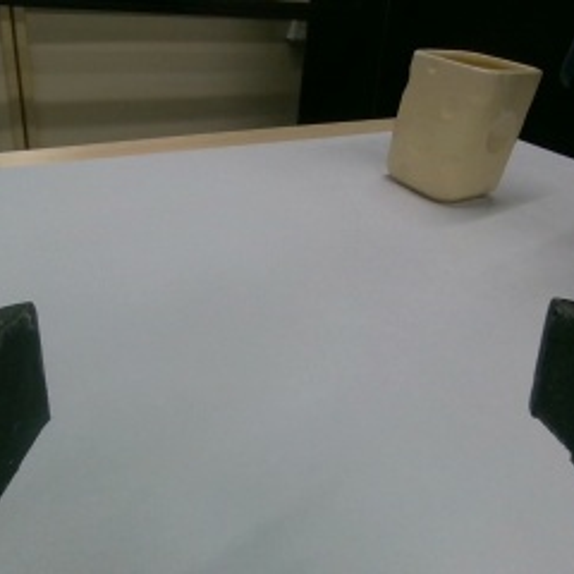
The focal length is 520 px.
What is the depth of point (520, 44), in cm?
98.5
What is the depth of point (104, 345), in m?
0.246
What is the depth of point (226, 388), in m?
0.231
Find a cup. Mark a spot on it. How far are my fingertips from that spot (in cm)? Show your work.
Where the fingertips would meet: at (281, 321), depth ~ 11.4 cm
Cup: at (462, 123), depth ~ 39.9 cm
Ahead = object depth - fingertip depth = 39.9 - 11.4 = 28.5 cm
Right of the fingertips ~ 16.4 cm
Down from the fingertips ~ -13.4 cm
Distance = sqrt(ahead**2 + right**2 + down**2) = sqrt(28.5**2 + 16.4**2 + (-13.4)**2) = 35.5 cm
